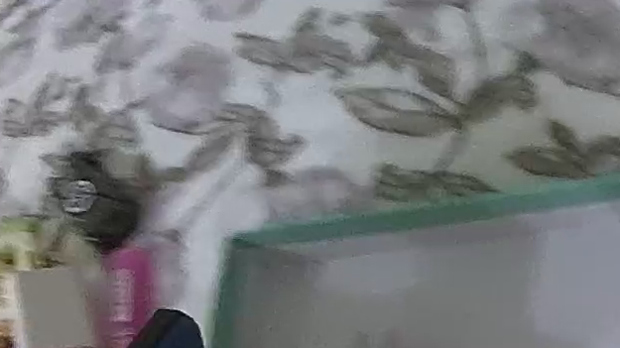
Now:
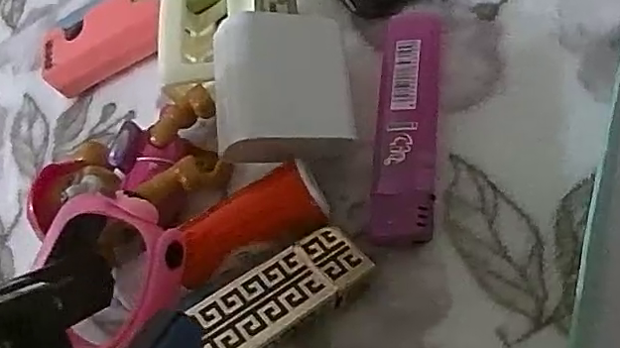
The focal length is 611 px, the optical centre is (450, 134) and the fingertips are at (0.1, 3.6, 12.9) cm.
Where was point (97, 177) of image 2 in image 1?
out of view
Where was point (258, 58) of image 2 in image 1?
[27, 305]
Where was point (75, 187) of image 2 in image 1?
out of view
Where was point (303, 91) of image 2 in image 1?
[57, 321]
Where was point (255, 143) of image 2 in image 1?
out of view
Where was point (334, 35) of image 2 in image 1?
[74, 278]
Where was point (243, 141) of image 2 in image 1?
out of view
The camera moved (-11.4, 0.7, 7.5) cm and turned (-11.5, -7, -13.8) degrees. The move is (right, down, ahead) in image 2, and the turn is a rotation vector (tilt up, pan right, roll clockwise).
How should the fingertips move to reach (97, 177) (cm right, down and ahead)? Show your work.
In image 1: out of view, so can't triangulate
Estimated depth: about 18.4 cm
Right of the camera: about -12.1 cm
Down from the camera: about 1.5 cm
Offset = (right, down, depth) - fingertips = (-12.1, 1.5, 18.4) - (0.1, 3.6, 12.9) = (-12.2, -2.1, 5.5) cm
If I closed now, would that point be between the fingertips? no
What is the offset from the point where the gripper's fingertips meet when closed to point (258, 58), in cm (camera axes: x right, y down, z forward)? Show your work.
In image 1: (27, 305)
Lens distortion: too large to triangulate
Estimated depth: about 17.6 cm
Right of the camera: about -5.7 cm
Down from the camera: about -2.3 cm
Offset = (right, down, depth) - fingertips = (-5.7, -2.3, 17.6) - (0.1, 3.6, 12.9) = (-5.8, -5.9, 4.7) cm
If I closed now, would that point be between the fingertips? no
